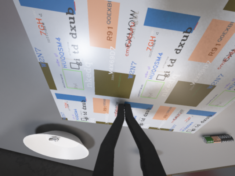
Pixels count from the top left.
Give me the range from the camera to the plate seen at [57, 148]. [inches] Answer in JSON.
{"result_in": 9.8}
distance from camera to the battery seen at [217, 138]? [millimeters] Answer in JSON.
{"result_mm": 181}
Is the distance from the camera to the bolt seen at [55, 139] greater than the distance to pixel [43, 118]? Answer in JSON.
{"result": true}
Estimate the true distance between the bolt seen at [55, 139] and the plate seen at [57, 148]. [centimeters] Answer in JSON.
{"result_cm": 7.6}
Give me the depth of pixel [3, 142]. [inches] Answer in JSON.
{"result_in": 10.2}
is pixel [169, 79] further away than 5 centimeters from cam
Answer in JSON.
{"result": true}
